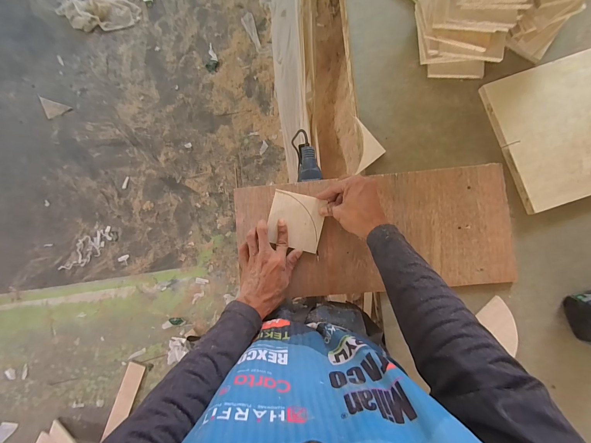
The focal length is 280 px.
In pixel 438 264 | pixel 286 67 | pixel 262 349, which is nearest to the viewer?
pixel 262 349

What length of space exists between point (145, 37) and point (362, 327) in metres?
1.549

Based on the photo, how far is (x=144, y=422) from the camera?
31.0 centimetres

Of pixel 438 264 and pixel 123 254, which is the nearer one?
pixel 438 264

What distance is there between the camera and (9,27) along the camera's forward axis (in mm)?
1260

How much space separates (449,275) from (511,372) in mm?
229

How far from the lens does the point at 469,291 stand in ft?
1.674

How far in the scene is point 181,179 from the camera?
1307mm

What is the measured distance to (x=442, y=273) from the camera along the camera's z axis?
50.3 cm

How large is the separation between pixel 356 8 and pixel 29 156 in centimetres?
153.7

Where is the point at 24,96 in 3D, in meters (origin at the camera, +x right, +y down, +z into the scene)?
(-1.216, -0.563, 1.254)

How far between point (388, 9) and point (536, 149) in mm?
380

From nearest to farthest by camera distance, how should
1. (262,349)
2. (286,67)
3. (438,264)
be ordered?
(262,349), (438,264), (286,67)

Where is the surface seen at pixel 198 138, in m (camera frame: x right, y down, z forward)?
(-0.454, -0.387, 1.310)

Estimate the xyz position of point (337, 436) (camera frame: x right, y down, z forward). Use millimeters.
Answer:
(39, 199, 258)

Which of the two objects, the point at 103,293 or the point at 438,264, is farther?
the point at 103,293

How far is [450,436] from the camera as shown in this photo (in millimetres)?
244

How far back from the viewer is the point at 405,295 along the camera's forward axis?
36.4 centimetres

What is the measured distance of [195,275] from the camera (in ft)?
4.292

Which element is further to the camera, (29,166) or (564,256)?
(29,166)

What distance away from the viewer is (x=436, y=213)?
50.9 cm

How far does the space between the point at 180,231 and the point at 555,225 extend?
1.298 metres

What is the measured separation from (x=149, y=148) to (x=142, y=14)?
619 mm
